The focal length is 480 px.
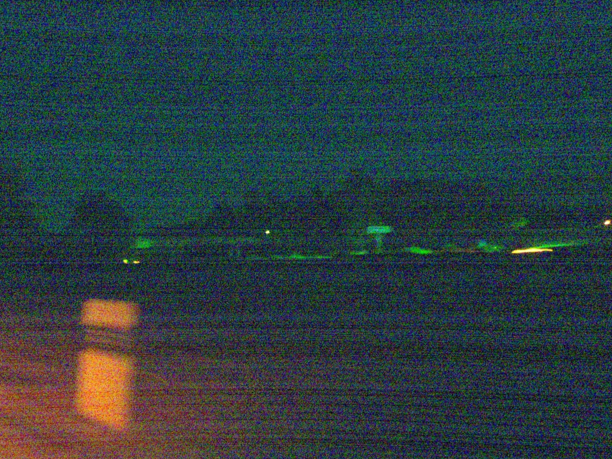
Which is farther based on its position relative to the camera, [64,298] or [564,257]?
[564,257]

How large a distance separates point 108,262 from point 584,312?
60.8 metres

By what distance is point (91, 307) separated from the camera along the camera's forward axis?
1432 cm

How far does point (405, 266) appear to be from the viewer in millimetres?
39317

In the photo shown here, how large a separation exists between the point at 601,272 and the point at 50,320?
23581mm

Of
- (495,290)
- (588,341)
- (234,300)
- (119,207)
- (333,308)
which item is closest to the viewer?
(588,341)

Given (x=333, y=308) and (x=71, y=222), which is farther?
(x=71, y=222)

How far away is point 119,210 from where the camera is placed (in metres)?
74.3

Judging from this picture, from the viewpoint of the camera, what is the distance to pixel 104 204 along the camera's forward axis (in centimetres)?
7603

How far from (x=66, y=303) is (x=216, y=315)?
6.89 metres

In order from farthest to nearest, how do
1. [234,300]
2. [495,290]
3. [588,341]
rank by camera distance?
[495,290] → [234,300] → [588,341]

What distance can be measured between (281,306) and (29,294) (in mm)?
12486

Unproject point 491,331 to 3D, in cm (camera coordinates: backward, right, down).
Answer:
(-875, 327, 177)

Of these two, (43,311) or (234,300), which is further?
(234,300)

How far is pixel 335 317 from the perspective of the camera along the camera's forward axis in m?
11.2

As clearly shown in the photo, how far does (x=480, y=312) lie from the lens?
1119cm

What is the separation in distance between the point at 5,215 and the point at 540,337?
3566 centimetres

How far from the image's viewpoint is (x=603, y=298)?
46.4 feet

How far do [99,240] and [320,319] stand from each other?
2393 inches

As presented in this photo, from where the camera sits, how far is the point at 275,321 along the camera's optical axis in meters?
10.7

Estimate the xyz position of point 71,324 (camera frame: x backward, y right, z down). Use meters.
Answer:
(-10.33, -5.32, 2.10)

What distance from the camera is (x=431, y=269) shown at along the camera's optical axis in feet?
114

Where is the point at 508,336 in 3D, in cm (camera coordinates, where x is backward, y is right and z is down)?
(-834, 340, 176)
